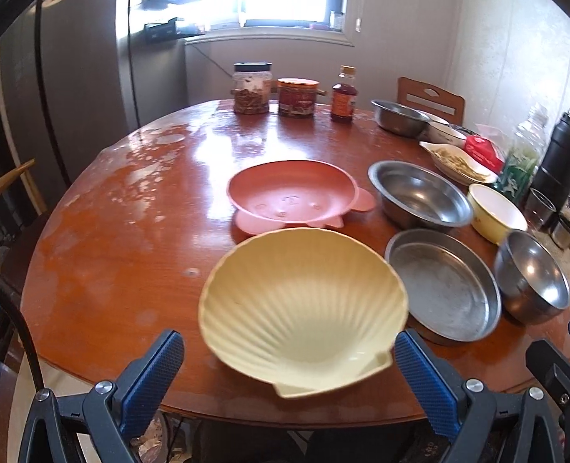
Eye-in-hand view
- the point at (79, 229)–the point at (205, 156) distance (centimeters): 23
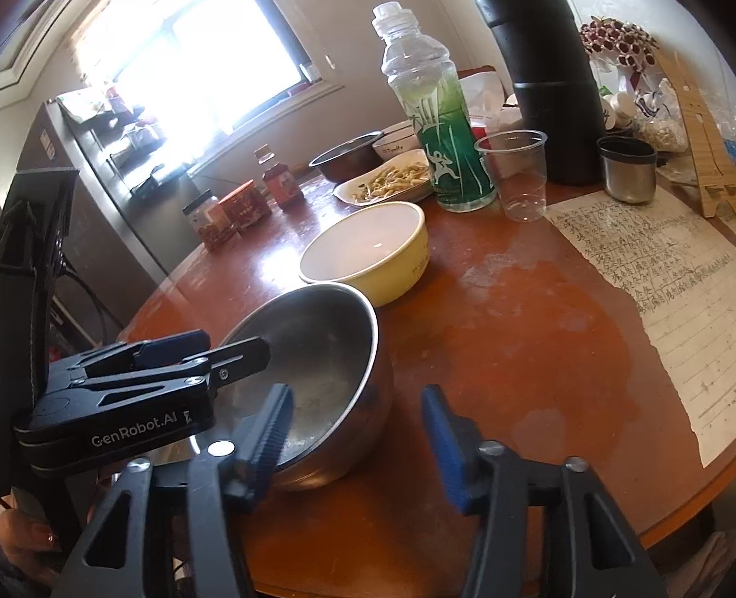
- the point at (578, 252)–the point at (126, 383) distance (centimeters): 29
